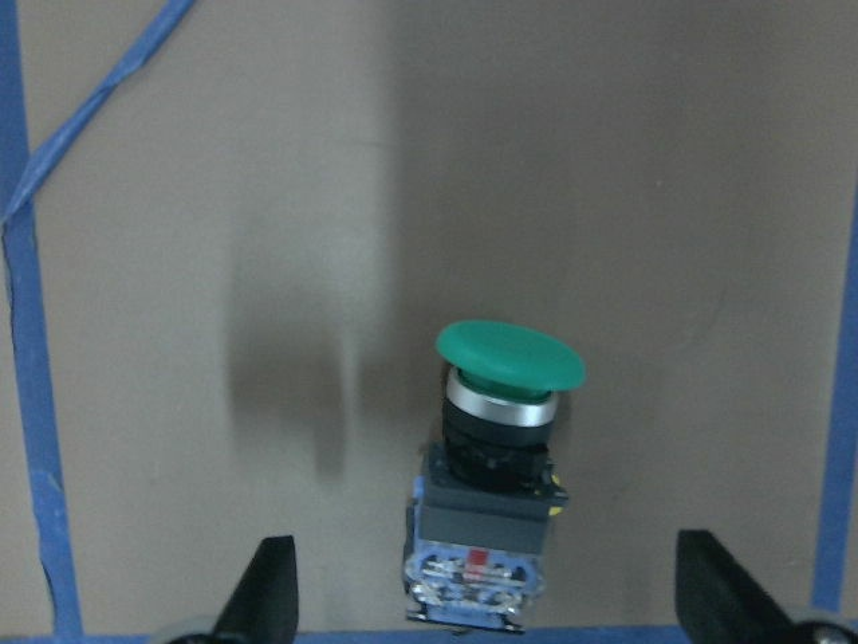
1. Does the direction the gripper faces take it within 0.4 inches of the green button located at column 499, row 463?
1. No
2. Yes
1. No
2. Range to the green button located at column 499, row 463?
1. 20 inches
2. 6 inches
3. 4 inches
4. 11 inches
2. 6 inches
